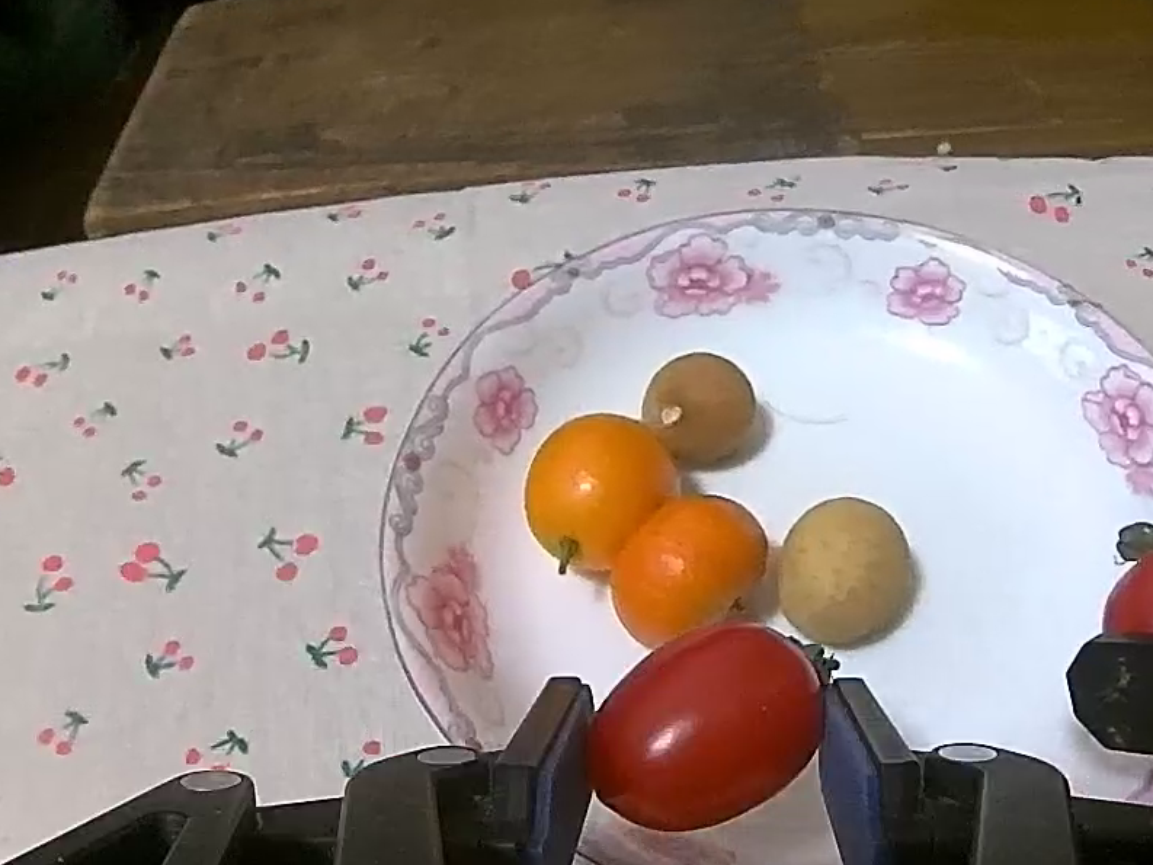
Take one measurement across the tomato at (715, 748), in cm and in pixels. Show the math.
Real size ~ 2.6 cm
Endpoints: (659, 647), (749, 809)
Size in the image = sqrt((749 - 659)**2 + (809 - 647)**2) = 185 px
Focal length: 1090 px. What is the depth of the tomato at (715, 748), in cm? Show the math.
Distance = focal length * real size / size in the image = 1090 * 2.6 / 185 = 15.3 cm
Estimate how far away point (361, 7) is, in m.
0.42
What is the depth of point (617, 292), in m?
0.27
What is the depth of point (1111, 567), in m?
0.24
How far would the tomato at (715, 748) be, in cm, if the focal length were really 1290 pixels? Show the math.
Distance = focal length * real size / size in the image = 1290 * 2.6 / 185 = 18.1 cm
